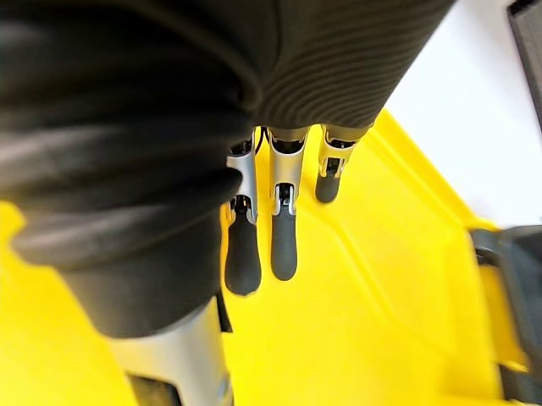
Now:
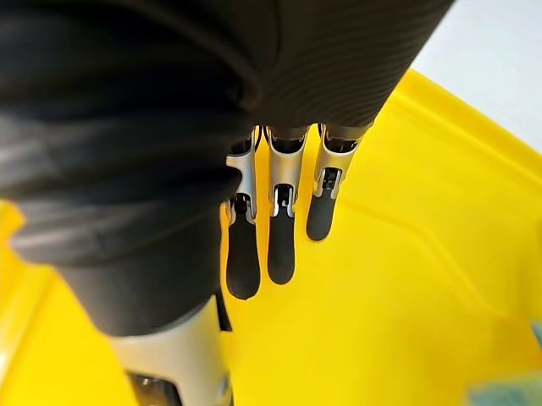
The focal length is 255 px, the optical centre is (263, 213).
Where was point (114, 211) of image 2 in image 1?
on the gripper
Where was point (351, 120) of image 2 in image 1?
on the gripper
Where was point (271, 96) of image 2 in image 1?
on the gripper
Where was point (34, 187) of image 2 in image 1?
on the gripper
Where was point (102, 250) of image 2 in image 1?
on the gripper
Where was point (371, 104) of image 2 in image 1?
on the gripper
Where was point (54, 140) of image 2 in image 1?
on the gripper
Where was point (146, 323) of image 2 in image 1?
on the gripper
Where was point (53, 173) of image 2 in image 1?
on the gripper
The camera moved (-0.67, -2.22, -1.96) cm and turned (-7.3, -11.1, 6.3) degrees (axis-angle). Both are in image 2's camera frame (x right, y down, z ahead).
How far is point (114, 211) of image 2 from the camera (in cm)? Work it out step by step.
Match in image 1: it moves with the camera, so can't triangulate
Depth ≈ 4.8 cm
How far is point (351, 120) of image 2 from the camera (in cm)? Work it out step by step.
Match in image 1: it moves with the camera, so can't triangulate
Depth ≈ 7.8 cm
